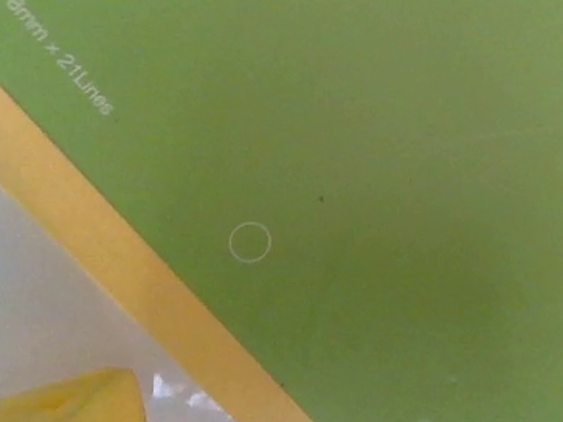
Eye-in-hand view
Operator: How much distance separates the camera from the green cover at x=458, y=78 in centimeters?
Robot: From the viewpoint of this photo, the green cover at x=458, y=78 is 9.4 cm away.
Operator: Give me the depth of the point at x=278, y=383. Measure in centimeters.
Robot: From the viewpoint of this photo, the point at x=278, y=383 is 10.3 cm away.
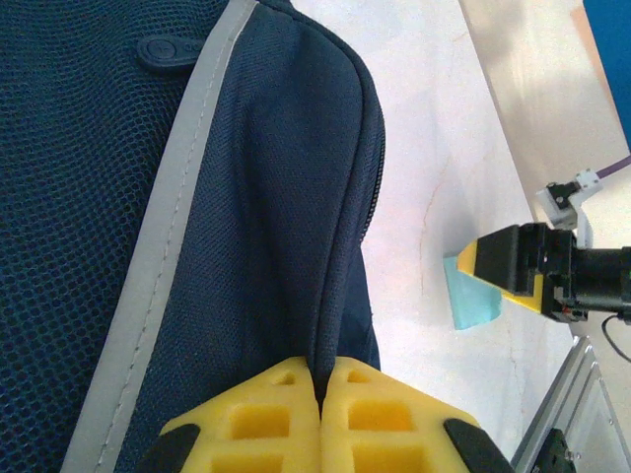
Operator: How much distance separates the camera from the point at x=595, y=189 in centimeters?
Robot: From the viewpoint of this photo, the point at x=595, y=189 is 36.5 cm away.
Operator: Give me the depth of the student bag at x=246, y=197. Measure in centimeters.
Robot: From the viewpoint of this photo, the student bag at x=246, y=197 is 10.0 cm away.
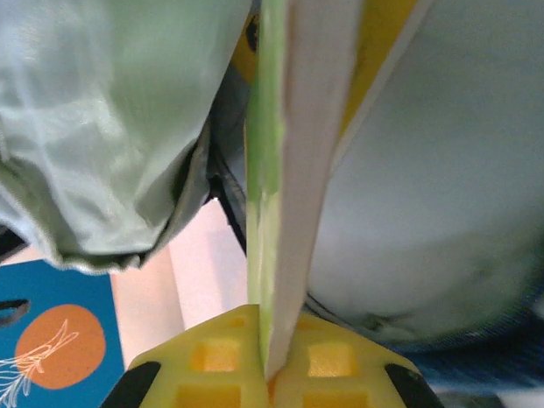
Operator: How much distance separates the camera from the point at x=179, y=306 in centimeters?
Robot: From the viewpoint of this photo, the point at x=179, y=306 is 83.5 cm away.
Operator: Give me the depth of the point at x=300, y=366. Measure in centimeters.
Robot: From the viewpoint of this photo, the point at x=300, y=366 is 6.3 cm away.
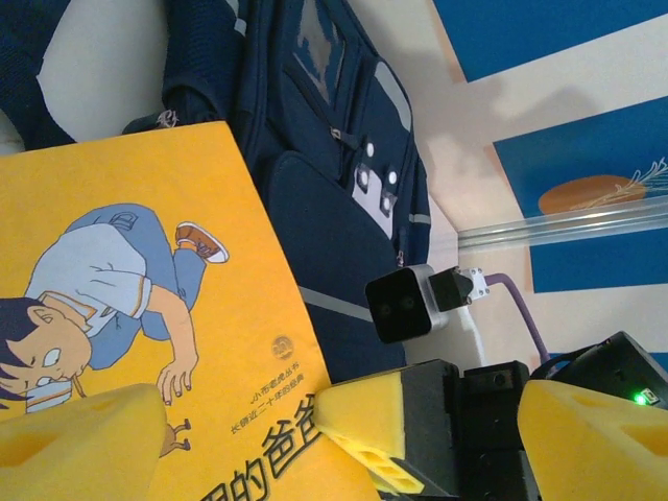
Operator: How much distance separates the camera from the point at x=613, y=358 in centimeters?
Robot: From the viewpoint of this photo, the point at x=613, y=358 is 22.7 cm away.
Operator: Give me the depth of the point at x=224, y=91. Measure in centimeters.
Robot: From the viewpoint of this photo, the point at x=224, y=91 is 24.5 cm away.
